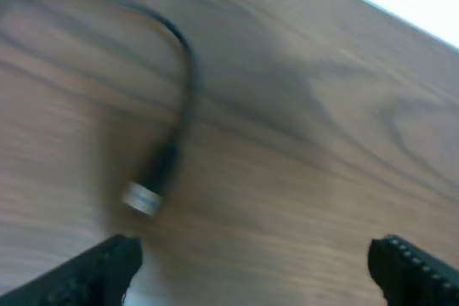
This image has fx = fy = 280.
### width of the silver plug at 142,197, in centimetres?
1.3 centimetres

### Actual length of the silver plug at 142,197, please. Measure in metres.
0.019 metres

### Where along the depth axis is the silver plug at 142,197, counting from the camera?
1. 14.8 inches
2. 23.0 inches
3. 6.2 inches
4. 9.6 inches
3. 6.2 inches

